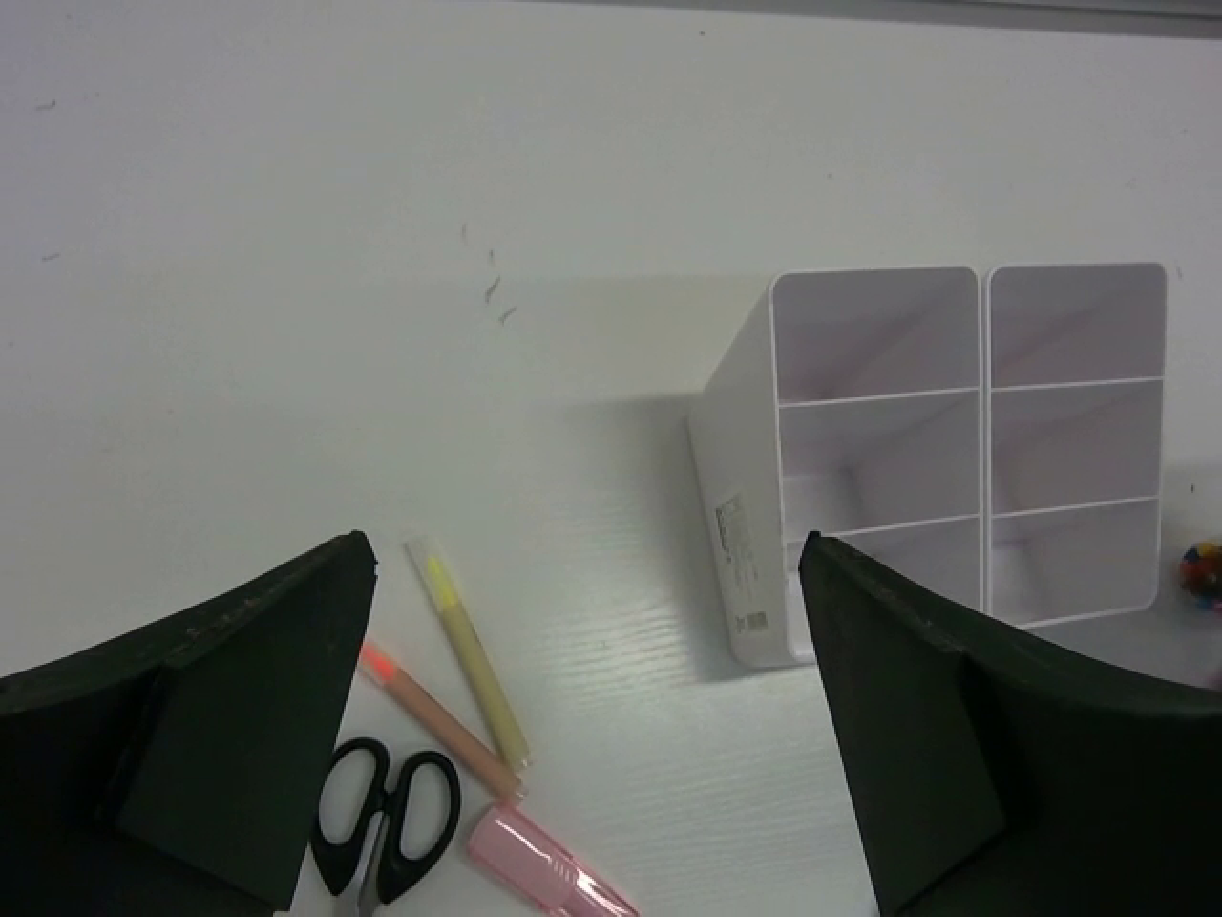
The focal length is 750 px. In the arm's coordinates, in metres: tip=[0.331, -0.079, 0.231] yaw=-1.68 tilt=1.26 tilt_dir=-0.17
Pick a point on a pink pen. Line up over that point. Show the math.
Pink pen: pixel (506, 845)
Going straight down, the gripper lands at: (518, 675)
Gap right in the picture ≈ -0.003 m
Gap up in the picture ≈ -0.072 m
Picture right, in the arm's axes = (cos(yaw), sin(yaw)) = (cos(-1.68), sin(-1.68)) = (-0.109, -0.994)
Picture up, in the arm's axes = (-sin(yaw), cos(yaw)) = (0.994, -0.109)
Move = gap right * picture right + gap up * picture up = -0.003 * (-0.109, -0.994) + (-0.072) * (0.994, -0.109) = (-0.071, 0.011) m
Goal = tip + move = (0.331, -0.079) + (-0.071, 0.011) = (0.260, -0.068) m
Distance to move = sqrt((-0.071)^2 + 0.011^2) = 0.072 m
Already lined up (within 0.02 m)? 0.072 >= 0.02, so no
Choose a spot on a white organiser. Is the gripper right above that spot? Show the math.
White organiser: pixel (974, 444)
Going straight down, the gripper lands at: (518, 675)
Gap right in the picture ≈ 0.185 m
Gap up in the picture ≈ 0.087 m
Picture right, in the arm's axes = (cos(yaw), sin(yaw)) = (cos(-1.68), sin(-1.68)) = (-0.109, -0.994)
Picture up, in the arm's axes = (-sin(yaw), cos(yaw)) = (0.994, -0.109)
Move = gap right * picture right + gap up * picture up = 0.185 * (-0.109, -0.994) + 0.087 * (0.994, -0.109) = (0.066, -0.193) m
Goal = tip + move = (0.331, -0.079) + (0.066, -0.193) = (0.397, -0.272) m
Distance to move = sqrt(0.066^2 + (-0.193)^2) = 0.204 m
Lined up (within 0.02 m)? 0.204 >= 0.02, so no
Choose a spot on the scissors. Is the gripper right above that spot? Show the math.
Scissors: pixel (388, 874)
Going straight down, the gripper lands at: (518, 675)
Gap right in the picture ≈ -0.052 m
Gap up in the picture ≈ -0.082 m
Picture right, in the arm's axes = (cos(yaw), sin(yaw)) = (cos(-1.68), sin(-1.68)) = (-0.109, -0.994)
Picture up, in the arm's axes = (-sin(yaw), cos(yaw)) = (0.994, -0.109)
Move = gap right * picture right + gap up * picture up = -0.052 * (-0.109, -0.994) + (-0.082) * (0.994, -0.109) = (-0.076, 0.061) m
Goal = tip + move = (0.331, -0.079) + (-0.076, 0.061) = (0.255, -0.018) m
Distance to move = sqrt((-0.076)^2 + 0.061^2) = 0.097 m
Lined up (within 0.02 m)? 0.097 >= 0.02, so no
